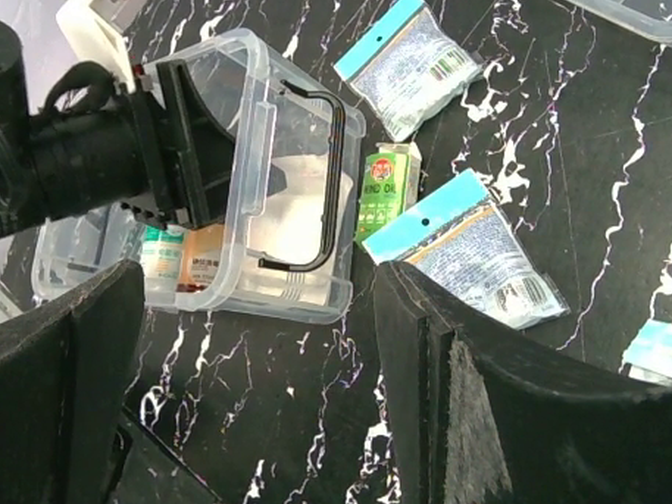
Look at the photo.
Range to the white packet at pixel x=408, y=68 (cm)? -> Close to 38.9 centimeters.
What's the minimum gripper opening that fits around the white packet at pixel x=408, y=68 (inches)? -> roughly 2.6 inches
